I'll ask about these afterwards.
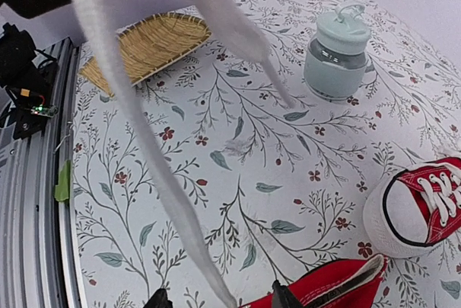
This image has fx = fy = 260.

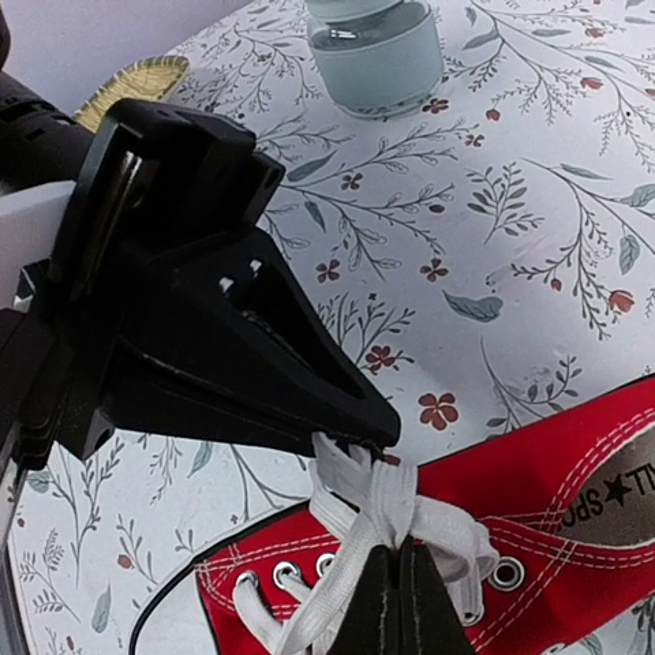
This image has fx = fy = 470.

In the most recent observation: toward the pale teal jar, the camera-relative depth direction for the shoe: farther
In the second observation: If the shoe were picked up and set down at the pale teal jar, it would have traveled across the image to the left.
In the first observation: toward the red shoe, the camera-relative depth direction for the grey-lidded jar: closer
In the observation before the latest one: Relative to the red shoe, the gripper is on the left.
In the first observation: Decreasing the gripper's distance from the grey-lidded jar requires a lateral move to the right.
